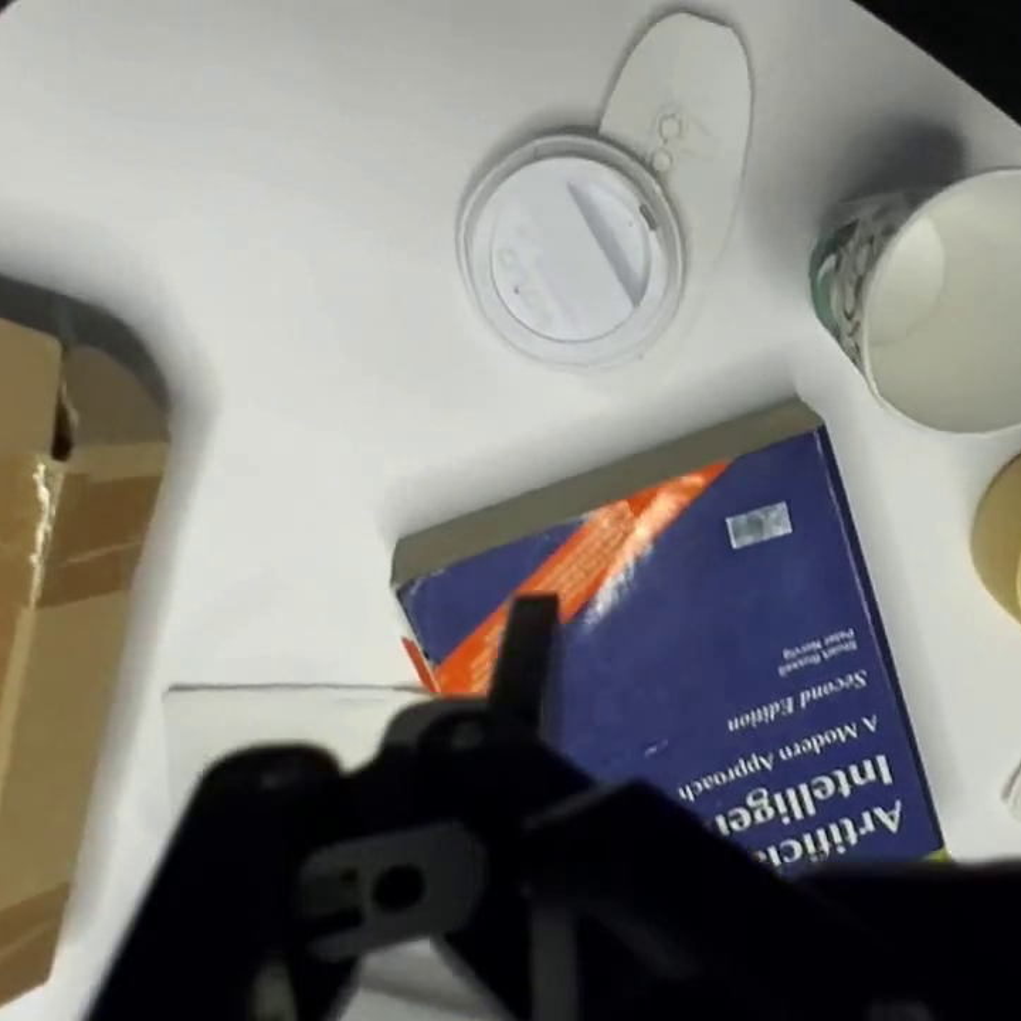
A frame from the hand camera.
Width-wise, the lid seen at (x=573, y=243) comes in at 9.2 cm.
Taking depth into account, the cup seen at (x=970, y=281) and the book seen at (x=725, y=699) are 19.9 cm apart.
